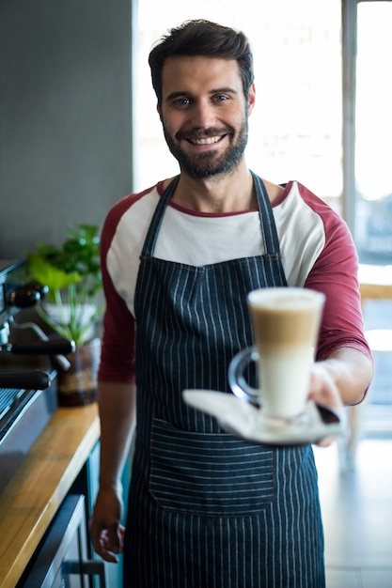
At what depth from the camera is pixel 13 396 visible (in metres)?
1.48

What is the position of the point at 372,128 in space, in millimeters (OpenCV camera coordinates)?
(995, -934, 3965)

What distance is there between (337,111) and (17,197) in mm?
2004

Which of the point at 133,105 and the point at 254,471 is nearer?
the point at 254,471

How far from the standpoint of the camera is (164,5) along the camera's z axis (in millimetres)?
3393

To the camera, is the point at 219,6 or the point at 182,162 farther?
the point at 219,6

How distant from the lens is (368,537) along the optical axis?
3.15m

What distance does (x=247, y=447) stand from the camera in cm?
139

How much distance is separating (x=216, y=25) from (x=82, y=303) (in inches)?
50.1

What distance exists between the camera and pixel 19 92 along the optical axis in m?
2.62

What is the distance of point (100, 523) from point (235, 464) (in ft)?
1.37

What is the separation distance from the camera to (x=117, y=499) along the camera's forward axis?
5.25 ft

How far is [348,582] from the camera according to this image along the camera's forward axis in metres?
2.83

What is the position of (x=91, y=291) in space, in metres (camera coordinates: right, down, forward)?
(-0.36, -0.01, 2.40)

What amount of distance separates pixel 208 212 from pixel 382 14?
9.49 feet

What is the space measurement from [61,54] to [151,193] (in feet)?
4.30

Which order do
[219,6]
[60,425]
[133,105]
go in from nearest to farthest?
1. [60,425]
2. [133,105]
3. [219,6]

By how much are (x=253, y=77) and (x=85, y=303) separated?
131cm

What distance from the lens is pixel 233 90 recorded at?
1.33 meters

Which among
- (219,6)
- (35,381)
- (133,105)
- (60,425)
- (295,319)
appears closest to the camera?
(295,319)

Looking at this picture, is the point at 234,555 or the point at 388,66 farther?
the point at 388,66

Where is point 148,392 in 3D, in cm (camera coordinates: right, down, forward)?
(-10, 21, 147)

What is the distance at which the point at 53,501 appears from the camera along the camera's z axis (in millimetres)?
1436
